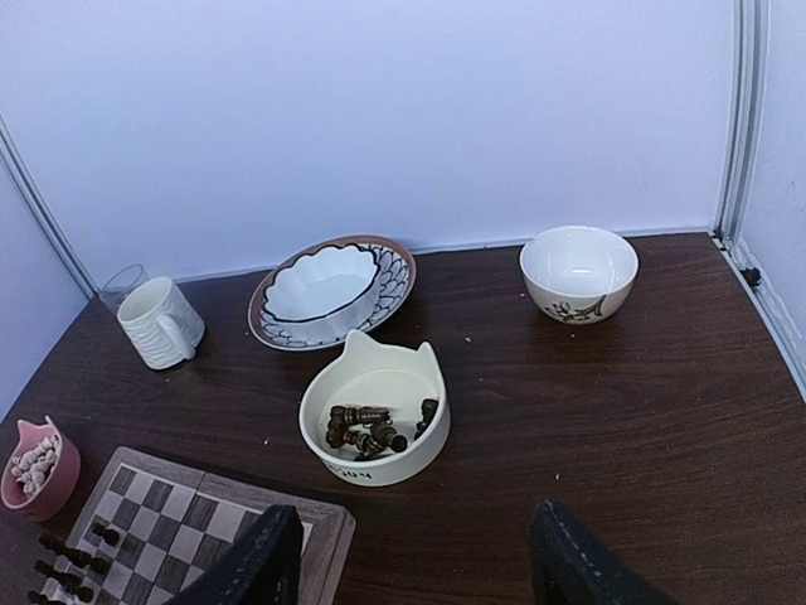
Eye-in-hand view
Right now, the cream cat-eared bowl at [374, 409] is 28 cm from the gripper tips.
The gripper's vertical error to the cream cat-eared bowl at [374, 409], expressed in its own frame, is 15 cm down.
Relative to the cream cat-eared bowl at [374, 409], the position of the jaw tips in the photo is lower.
